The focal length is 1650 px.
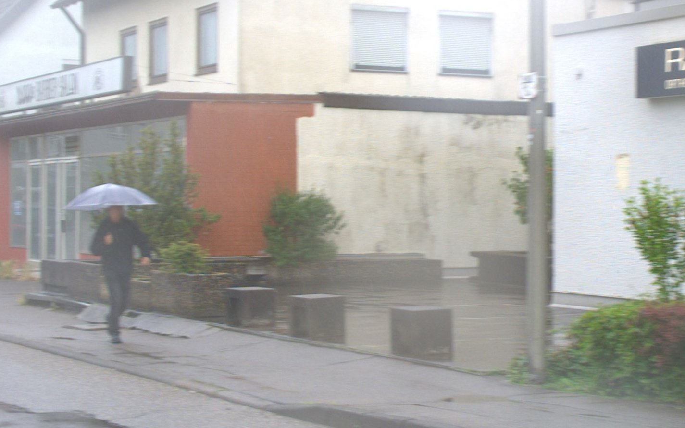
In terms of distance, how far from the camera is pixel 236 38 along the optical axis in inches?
1223

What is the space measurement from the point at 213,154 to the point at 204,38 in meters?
6.28

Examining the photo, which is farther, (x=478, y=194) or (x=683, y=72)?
(x=478, y=194)

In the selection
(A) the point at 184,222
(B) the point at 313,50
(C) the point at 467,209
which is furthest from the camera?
(B) the point at 313,50

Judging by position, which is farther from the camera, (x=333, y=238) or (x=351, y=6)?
(x=351, y=6)

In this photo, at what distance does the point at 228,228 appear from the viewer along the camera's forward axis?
2688 centimetres

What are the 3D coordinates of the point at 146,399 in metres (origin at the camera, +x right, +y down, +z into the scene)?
(-1.57, 1.47, 13.22)

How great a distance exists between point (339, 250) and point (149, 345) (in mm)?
9363

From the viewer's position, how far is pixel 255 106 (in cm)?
2717

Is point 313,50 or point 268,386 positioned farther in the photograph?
point 313,50

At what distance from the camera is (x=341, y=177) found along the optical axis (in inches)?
1093

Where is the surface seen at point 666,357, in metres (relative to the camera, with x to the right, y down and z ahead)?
(2.32, 1.02, 11.75)

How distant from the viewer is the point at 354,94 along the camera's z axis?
91.2 ft

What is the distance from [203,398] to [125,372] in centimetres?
245

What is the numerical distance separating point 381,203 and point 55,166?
9314 mm

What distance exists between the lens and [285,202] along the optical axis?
27.2 metres

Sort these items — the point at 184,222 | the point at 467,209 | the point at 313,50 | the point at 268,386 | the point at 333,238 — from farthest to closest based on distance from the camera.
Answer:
the point at 313,50 → the point at 467,209 → the point at 333,238 → the point at 184,222 → the point at 268,386

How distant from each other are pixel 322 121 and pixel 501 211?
3797 mm

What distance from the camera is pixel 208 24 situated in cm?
3230

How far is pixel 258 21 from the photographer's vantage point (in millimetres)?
30365

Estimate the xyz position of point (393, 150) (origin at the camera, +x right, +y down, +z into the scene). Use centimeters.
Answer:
(87, -108, 2819)

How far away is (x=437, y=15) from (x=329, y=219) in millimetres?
6662

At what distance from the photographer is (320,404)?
40.4 feet
